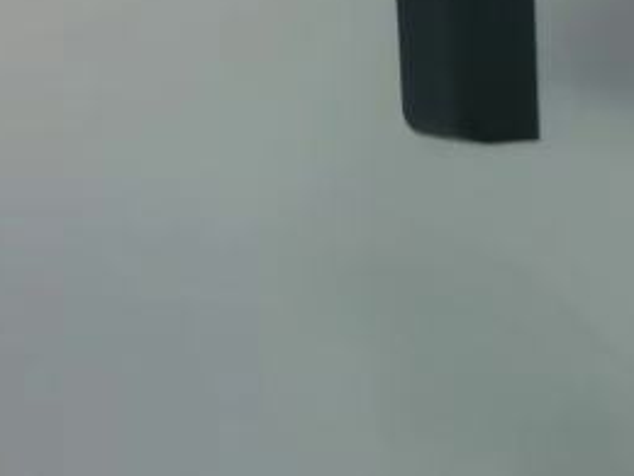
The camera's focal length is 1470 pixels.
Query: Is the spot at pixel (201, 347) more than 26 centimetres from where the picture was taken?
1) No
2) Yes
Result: 1) No
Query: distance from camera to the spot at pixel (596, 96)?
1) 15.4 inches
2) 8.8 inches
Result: 2) 8.8 inches
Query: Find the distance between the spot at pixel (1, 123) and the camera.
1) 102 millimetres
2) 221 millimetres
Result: 2) 221 millimetres
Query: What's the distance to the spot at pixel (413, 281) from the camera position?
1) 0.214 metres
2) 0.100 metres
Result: 1) 0.214 metres
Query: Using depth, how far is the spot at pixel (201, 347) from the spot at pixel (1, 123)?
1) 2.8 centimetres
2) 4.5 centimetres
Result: 2) 4.5 centimetres
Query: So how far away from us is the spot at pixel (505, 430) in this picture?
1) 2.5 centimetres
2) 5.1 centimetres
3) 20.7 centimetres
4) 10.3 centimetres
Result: 3) 20.7 centimetres
